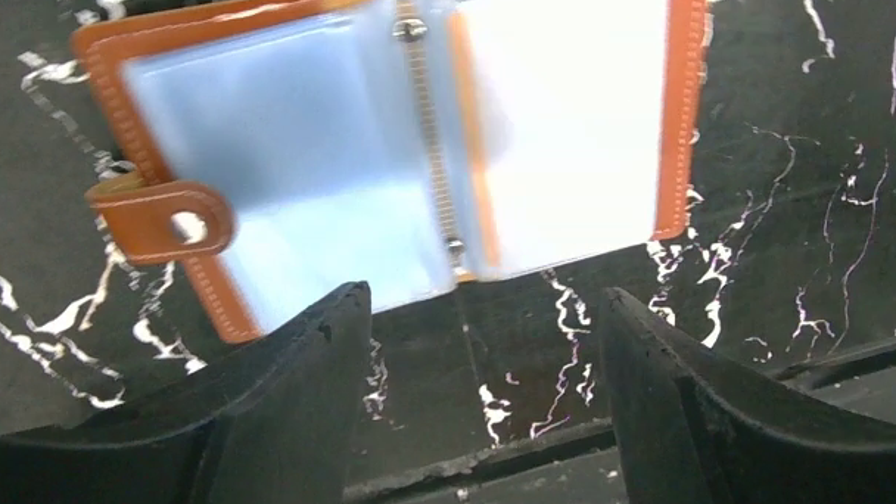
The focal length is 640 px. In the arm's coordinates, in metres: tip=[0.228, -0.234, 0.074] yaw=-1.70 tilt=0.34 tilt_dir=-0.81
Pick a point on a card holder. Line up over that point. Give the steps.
Card holder: pixel (408, 130)
Where the gripper would land: (449, 199)
Error right in the picture ≈ -0.010 m
Error up in the picture ≈ 0.023 m
Picture right, in the arm's axes = (cos(yaw), sin(yaw)) = (cos(-1.70), sin(-1.70)) = (-0.129, -0.992)
Picture up, in the arm's axes = (-sin(yaw), cos(yaw)) = (0.992, -0.129)
Move = error right × picture right + error up × picture up = -0.010 × (-0.129, -0.992) + 0.023 × (0.992, -0.129) = (0.024, 0.007) m
New position = tip + move = (0.228, -0.234) + (0.024, 0.007) = (0.252, -0.227) m
Length of the move = √(0.024² + 0.007²) = 0.025 m
Already lined up (within 0.02 m)? 0.025 ≥ 0.02, so no
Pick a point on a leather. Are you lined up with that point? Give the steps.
Leather: pixel (114, 43)
Where the gripper would land: (449, 199)
Error right in the picture ≈ -0.075 m
Error up in the picture ≈ 0.051 m
Picture right, in the arm's axes = (cos(yaw), sin(yaw)) = (cos(-1.70), sin(-1.70)) = (-0.129, -0.992)
Picture up, in the arm's axes = (-sin(yaw), cos(yaw)) = (0.992, -0.129)
Move = error right × picture right + error up × picture up = -0.075 × (-0.129, -0.992) + 0.051 × (0.992, -0.129) = (0.060, 0.068) m
New position = tip + move = (0.228, -0.234) + (0.060, 0.068) = (0.288, -0.166) m
Length of the move = √(0.060² + 0.068²) = 0.091 m
Lined up (within 0.02 m)? 0.091 ≥ 0.02, so no
